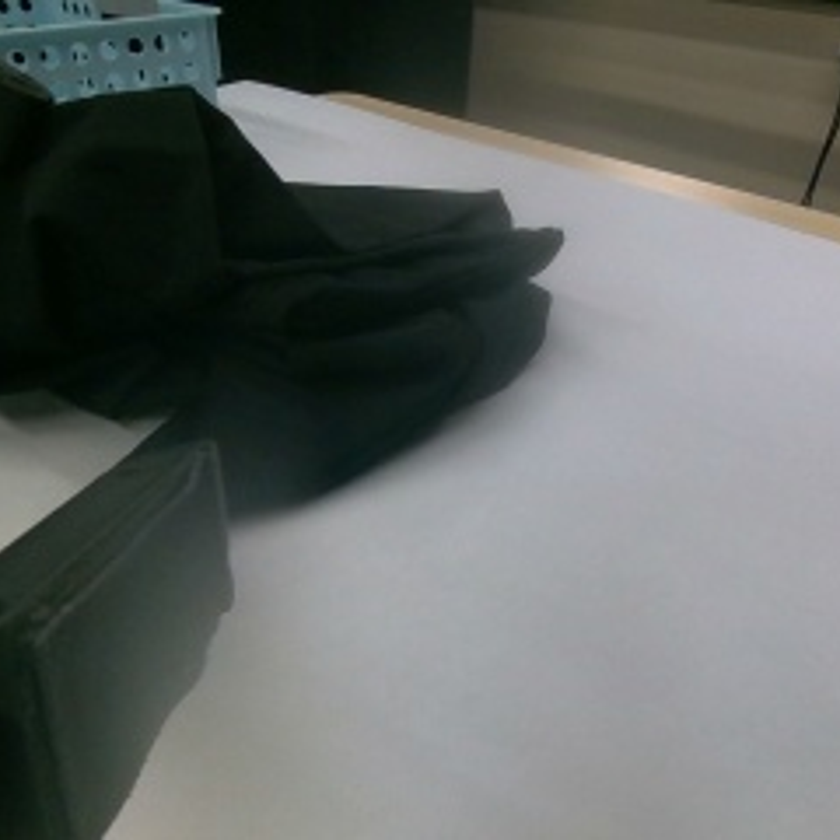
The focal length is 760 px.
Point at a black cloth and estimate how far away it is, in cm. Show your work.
Location: (120, 271)
Edge pixels: (122, 418), (225, 117)
Size in pixels = √((225 - 122)² + (418 - 117)²) = 318 px
Actual size ≈ 10.1 cm
Distance from the camera = focal length · actual size / size in pixels = 760 · 10.1 / 318 = 24.1 cm
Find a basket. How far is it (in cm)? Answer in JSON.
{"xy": [92, 57], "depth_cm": 38.1}
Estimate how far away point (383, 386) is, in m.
0.241
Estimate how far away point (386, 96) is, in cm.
125.5
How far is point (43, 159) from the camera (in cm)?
22.1
